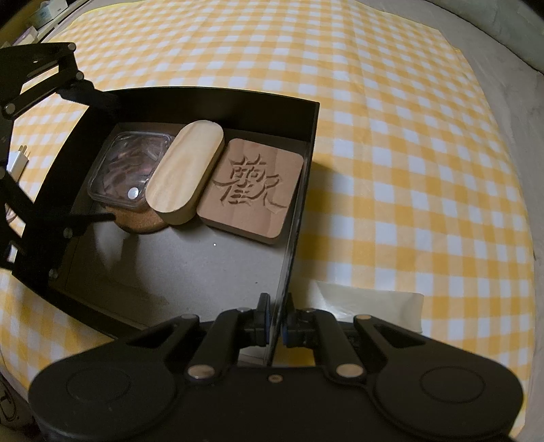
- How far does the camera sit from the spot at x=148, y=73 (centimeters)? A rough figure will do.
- Its depth is about 26 centimeters.
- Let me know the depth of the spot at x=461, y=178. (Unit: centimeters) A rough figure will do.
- 22 centimeters from the camera.
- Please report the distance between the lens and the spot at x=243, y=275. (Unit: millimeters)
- It's about 183 millimeters away.
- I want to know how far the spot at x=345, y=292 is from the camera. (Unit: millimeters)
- Around 181 millimeters.
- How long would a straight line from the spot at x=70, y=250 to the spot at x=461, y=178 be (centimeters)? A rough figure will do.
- Roughly 41 centimeters in a straight line.
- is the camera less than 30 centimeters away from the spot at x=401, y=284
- yes
